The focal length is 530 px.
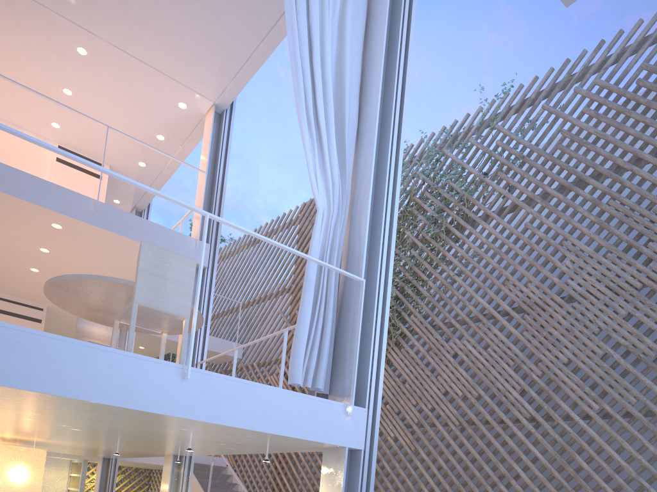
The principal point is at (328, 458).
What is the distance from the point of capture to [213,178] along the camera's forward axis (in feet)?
12.4

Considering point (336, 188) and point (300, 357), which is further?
point (336, 188)

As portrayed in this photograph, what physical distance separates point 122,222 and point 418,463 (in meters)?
2.59

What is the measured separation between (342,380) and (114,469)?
145 inches

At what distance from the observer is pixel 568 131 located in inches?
136

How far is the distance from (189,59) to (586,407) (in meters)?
3.31

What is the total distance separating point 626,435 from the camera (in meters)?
4.10

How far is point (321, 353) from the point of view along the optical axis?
209 cm

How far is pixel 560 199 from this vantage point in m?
3.44

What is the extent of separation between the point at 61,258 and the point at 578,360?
11.7ft

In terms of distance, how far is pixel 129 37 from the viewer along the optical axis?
3.24 meters

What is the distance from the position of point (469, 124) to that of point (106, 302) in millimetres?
3482

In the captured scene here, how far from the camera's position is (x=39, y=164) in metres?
4.26

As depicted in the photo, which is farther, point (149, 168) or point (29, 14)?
point (149, 168)

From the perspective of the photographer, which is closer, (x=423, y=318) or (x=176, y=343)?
(x=423, y=318)

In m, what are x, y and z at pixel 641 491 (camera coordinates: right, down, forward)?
(1.74, 0.19, 2.93)

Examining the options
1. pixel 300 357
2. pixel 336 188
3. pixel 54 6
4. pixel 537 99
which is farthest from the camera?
pixel 537 99

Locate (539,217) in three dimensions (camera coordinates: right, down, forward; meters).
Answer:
(1.41, -1.61, 3.52)

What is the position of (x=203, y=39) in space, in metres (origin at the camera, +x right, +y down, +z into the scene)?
(-0.76, -2.55, 3.21)

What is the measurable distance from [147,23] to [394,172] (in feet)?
7.01

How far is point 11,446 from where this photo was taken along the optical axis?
312cm

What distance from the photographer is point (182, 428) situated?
1925 mm

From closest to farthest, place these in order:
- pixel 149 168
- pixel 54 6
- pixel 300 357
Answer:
1. pixel 300 357
2. pixel 54 6
3. pixel 149 168
